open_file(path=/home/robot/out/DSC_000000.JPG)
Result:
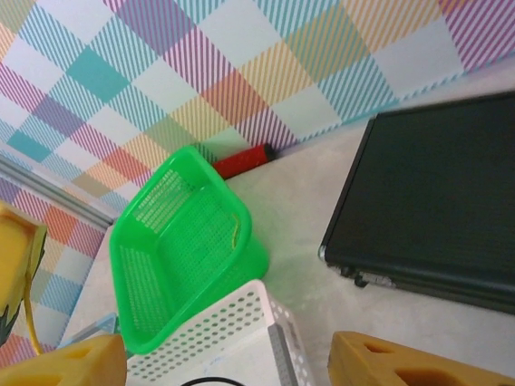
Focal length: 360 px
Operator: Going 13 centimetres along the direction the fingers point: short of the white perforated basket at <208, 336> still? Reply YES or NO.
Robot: YES.
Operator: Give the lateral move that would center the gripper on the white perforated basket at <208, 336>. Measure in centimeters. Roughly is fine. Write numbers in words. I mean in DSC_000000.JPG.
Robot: Left: two centimetres.
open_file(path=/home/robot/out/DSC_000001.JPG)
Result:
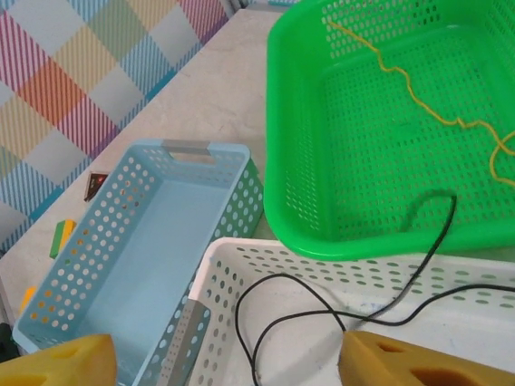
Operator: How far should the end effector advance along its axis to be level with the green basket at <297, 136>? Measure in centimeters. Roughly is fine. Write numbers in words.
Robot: Thirty-three centimetres.
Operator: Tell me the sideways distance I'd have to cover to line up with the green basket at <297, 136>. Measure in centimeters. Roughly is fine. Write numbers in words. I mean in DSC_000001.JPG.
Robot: Right: eight centimetres.
